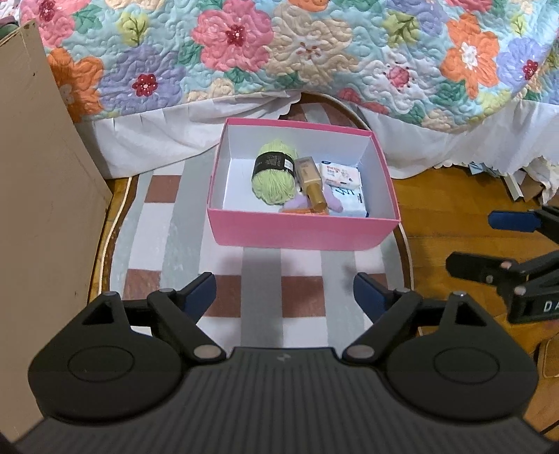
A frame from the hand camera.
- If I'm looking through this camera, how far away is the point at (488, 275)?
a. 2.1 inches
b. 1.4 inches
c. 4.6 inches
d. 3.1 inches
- c. 4.6 inches
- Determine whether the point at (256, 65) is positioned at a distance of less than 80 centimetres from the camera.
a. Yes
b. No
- a. Yes
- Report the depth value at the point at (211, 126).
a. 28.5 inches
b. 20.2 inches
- b. 20.2 inches
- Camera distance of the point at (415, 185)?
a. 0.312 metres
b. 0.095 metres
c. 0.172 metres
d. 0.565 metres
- d. 0.565 metres
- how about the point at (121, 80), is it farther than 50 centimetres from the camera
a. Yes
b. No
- b. No
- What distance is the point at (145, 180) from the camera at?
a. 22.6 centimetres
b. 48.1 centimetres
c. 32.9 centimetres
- b. 48.1 centimetres
